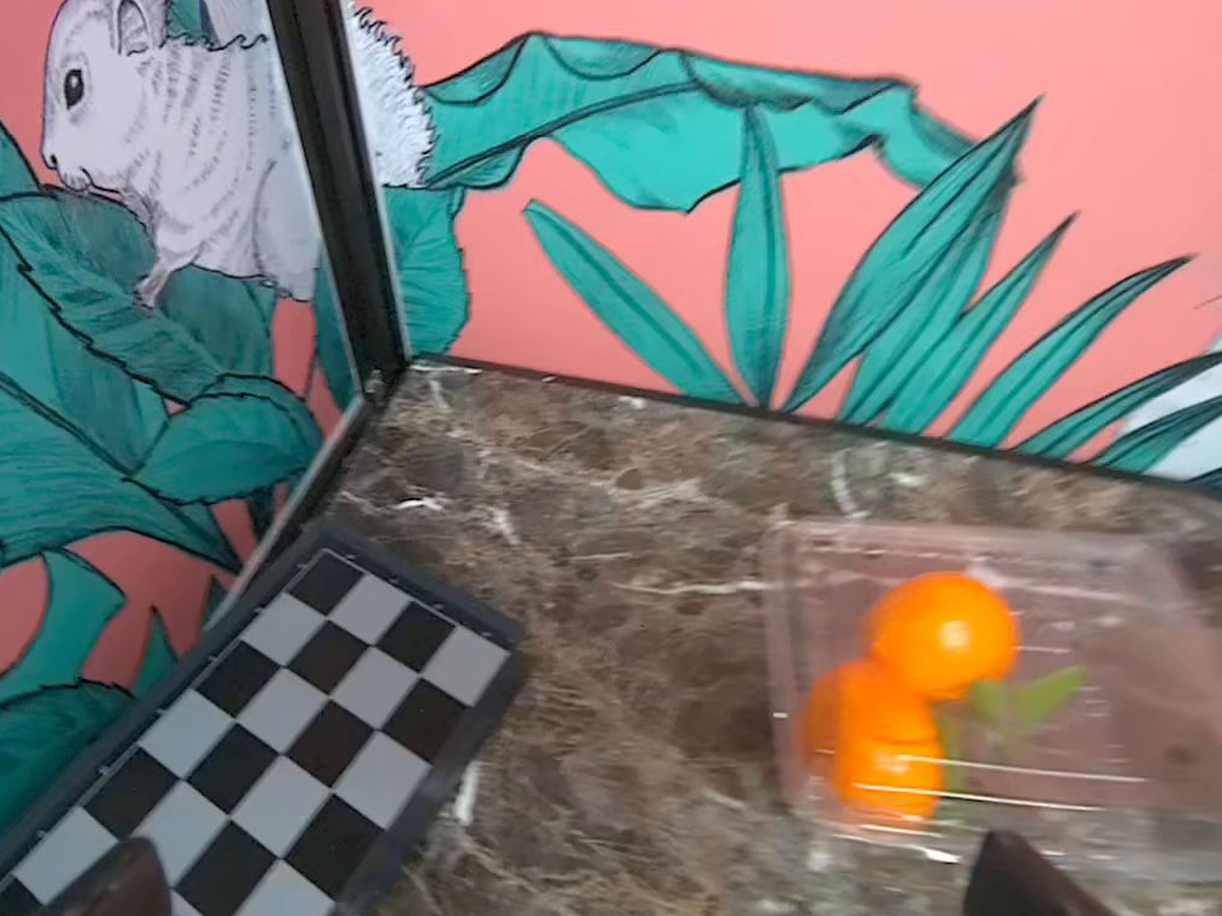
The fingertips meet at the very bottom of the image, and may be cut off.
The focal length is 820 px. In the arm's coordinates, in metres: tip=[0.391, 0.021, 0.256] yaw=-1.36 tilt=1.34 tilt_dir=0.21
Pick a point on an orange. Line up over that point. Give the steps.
Orange: pixel (940, 631)
Spot straight below the gripper: below the image
Gap right in the image ≈ 0.146 m
Gap up in the image ≈ 0.154 m
Image right, in the arm's axes = (cos(yaw), sin(yaw)) = (cos(-1.36), sin(-1.36)) = (0.209, -0.978)
Image up, in the arm's axes = (-sin(yaw), cos(yaw)) = (0.978, 0.209)
Move = gap right * image right + gap up * image up = 0.146 * (0.209, -0.978) + 0.154 * (0.978, 0.209) = (0.181, -0.111) m
New position = tip + move = (0.391, 0.021) + (0.181, -0.111) = (0.572, -0.090) m
Length of the move = sqrt(0.181^2 + (-0.111)^2) = 0.212 m
Lined up to begin with (within 0.02 m)? 0.212 >= 0.02, so no
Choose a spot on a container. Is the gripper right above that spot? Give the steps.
Container: pixel (1143, 787)
Spot straight below the gripper: below the image
Gap right in the image ≈ 0.234 m
Gap up in the image ≈ 0.123 m
Image right, in the arm's axes = (cos(yaw), sin(yaw)) = (cos(-1.36), sin(-1.36)) = (0.209, -0.978)
Image up, in the arm's axes = (-sin(yaw), cos(yaw)) = (0.978, 0.209)
Move = gap right * image right + gap up * image up = 0.234 * (0.209, -0.978) + 0.123 * (0.978, 0.209) = (0.169, -0.203) m
New position = tip + move = (0.391, 0.021) + (0.169, -0.203) = (0.560, -0.182) m
Length of the move = sqrt(0.169^2 + (-0.203)^2) = 0.264 m
Lined up (within 0.02 m)? 0.264 >= 0.02, so no
